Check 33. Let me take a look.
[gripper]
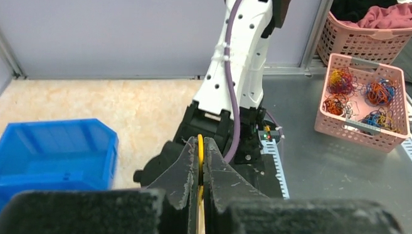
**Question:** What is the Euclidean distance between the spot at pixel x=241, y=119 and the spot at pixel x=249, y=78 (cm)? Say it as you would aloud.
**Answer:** Thirteen centimetres.

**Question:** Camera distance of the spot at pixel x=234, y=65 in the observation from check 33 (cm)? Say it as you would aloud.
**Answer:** Thirty-seven centimetres.

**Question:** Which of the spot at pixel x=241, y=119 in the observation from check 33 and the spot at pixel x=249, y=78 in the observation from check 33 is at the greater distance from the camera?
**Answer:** The spot at pixel x=241, y=119 in the observation from check 33.

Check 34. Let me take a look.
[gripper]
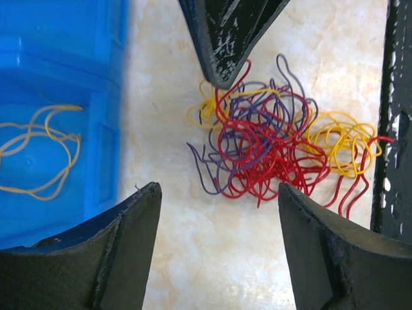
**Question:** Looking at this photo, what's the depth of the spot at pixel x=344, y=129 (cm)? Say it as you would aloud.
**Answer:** Twenty-seven centimetres.

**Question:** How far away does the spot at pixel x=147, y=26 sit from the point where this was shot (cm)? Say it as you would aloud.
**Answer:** Thirty-one centimetres.

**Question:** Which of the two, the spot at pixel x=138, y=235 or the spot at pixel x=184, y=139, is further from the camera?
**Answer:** The spot at pixel x=184, y=139.

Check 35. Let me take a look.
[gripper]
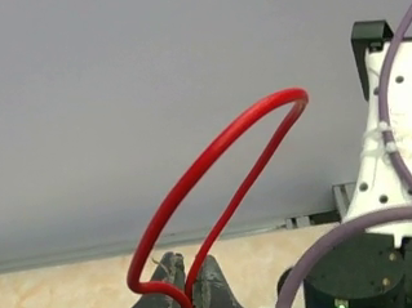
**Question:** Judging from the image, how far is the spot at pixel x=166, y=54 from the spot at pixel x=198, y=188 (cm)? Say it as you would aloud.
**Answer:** Twenty-five centimetres.

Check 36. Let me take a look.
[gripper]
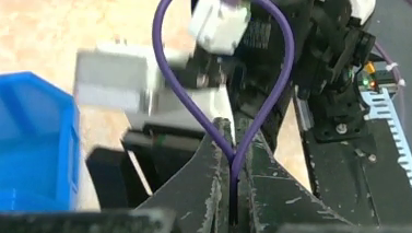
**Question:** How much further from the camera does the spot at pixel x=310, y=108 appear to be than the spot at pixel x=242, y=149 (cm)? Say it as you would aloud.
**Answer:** Fifty-one centimetres.

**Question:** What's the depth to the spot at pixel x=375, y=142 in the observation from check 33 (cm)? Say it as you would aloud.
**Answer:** Seventy centimetres.

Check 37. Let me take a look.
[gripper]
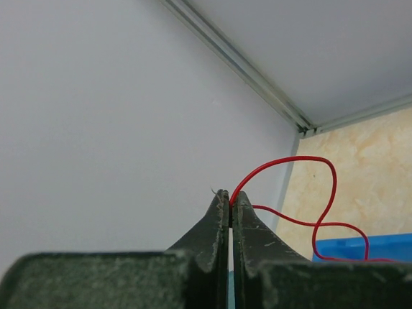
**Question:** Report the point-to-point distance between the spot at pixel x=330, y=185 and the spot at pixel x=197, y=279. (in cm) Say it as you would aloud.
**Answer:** Fifty-six centimetres.

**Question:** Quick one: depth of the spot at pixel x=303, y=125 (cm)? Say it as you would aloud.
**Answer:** Seventy-three centimetres.

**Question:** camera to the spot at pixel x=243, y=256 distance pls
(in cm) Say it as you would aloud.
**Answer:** Seven centimetres.

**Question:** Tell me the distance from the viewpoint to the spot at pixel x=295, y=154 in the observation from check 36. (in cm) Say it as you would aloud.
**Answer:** Sixty centimetres.

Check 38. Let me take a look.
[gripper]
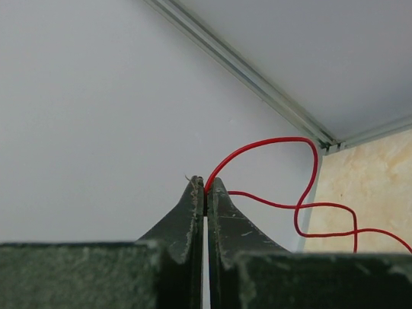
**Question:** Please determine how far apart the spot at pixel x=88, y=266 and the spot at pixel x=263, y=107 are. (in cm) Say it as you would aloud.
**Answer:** Sixty-nine centimetres.

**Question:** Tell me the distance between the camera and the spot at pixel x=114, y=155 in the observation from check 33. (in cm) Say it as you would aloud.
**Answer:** Sixty-six centimetres.

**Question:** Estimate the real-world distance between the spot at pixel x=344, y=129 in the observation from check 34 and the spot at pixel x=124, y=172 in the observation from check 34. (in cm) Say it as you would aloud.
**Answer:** Twenty-three centimetres.

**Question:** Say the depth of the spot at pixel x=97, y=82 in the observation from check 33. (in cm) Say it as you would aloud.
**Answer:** Eighty-nine centimetres.

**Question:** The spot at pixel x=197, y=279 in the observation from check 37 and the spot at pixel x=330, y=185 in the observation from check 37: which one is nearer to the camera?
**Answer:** The spot at pixel x=197, y=279 in the observation from check 37.

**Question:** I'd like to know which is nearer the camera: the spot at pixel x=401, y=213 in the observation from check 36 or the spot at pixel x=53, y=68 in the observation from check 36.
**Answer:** The spot at pixel x=401, y=213 in the observation from check 36.

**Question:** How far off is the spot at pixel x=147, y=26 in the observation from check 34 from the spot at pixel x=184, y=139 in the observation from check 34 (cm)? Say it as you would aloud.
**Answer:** Thirteen centimetres.

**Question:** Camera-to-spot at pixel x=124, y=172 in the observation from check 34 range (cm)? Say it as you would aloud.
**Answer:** Thirty centimetres.

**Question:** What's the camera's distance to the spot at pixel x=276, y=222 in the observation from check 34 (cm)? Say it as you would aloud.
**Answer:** Twenty-eight centimetres.

